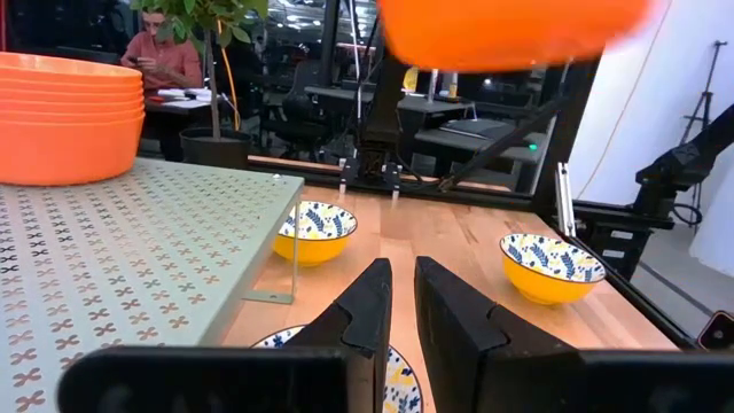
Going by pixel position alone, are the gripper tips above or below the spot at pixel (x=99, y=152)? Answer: below
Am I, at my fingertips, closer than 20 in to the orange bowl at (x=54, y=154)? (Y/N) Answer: Y
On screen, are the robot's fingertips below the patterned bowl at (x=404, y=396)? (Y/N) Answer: N
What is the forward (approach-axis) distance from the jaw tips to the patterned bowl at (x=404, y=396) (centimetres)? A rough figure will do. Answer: 9
